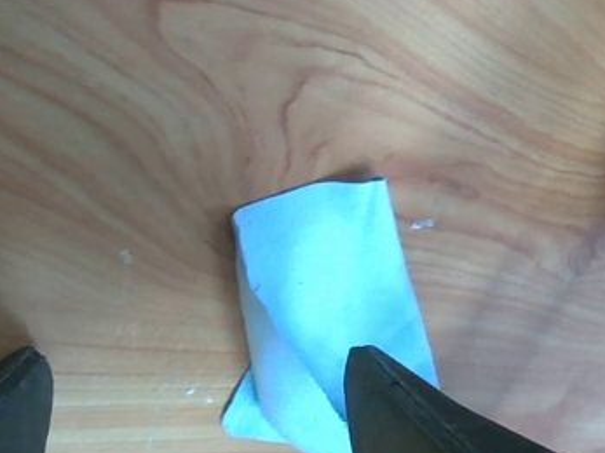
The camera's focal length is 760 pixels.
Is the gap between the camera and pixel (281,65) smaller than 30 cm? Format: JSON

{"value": true}

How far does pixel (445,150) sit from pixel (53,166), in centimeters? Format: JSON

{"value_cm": 11.4}

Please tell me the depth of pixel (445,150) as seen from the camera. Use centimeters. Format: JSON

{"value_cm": 20.8}

